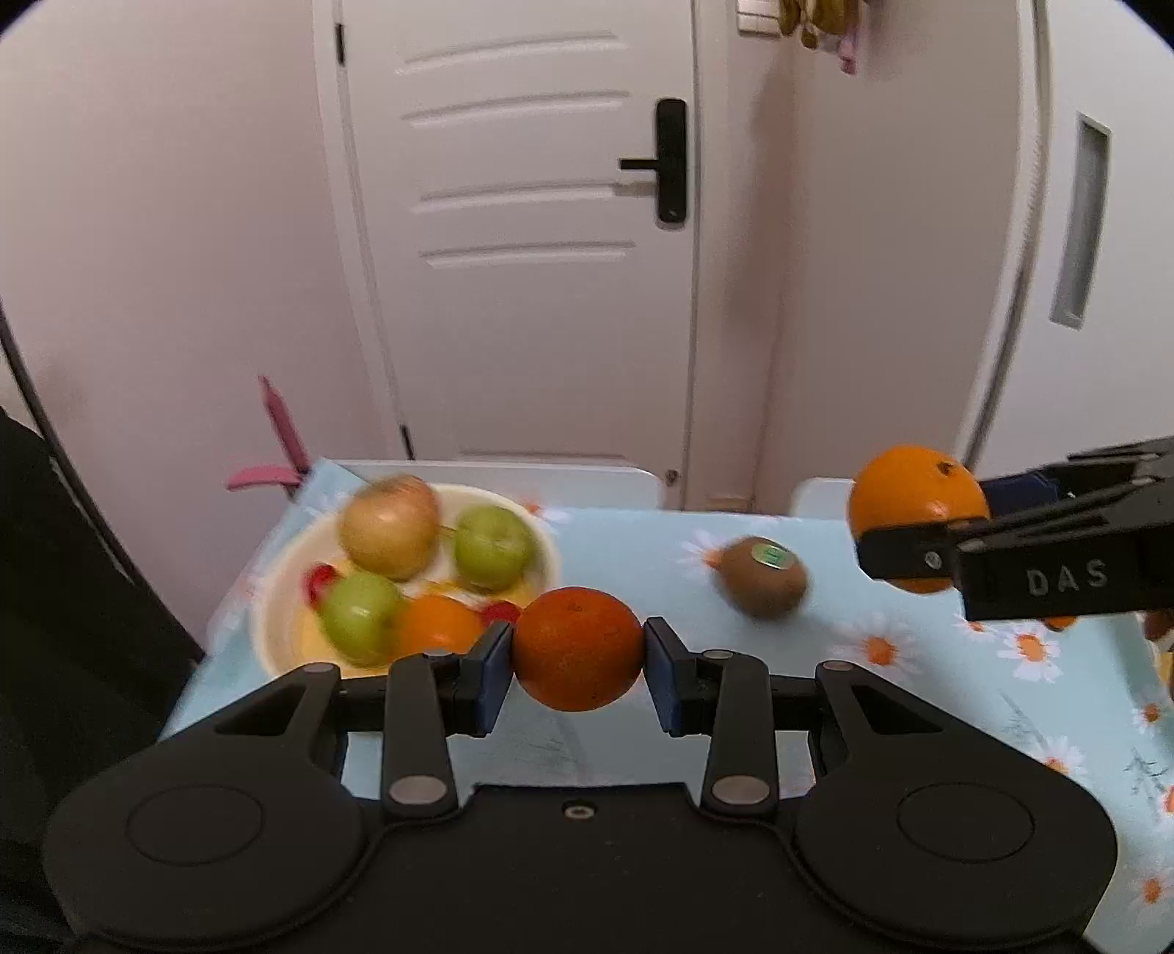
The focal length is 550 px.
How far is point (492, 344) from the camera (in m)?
1.271
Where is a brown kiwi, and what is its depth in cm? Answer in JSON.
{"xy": [764, 577], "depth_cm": 31.9}
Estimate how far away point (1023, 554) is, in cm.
8.9
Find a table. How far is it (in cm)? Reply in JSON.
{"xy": [942, 660], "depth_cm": 29.0}
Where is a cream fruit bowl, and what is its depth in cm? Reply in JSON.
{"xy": [276, 588], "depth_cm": 32.9}
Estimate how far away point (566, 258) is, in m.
1.120
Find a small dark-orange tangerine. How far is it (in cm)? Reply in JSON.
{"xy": [578, 648], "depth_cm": 13.1}
